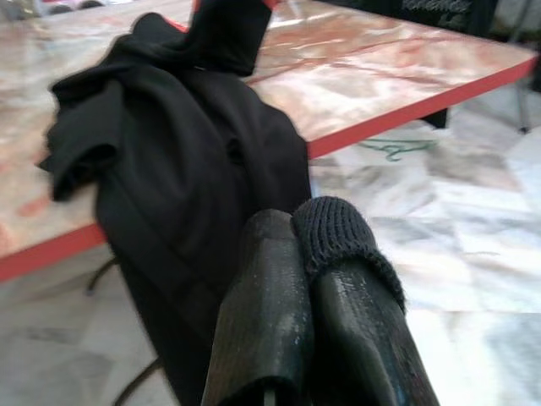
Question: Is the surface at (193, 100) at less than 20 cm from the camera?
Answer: no

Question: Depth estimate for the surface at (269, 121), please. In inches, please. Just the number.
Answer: 9.8

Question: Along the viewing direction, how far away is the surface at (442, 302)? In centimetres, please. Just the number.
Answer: 93.1

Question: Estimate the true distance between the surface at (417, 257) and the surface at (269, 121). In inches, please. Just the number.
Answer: 37.0

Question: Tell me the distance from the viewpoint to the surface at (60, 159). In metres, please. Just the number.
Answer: 0.226

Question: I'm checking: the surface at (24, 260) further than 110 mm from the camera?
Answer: yes

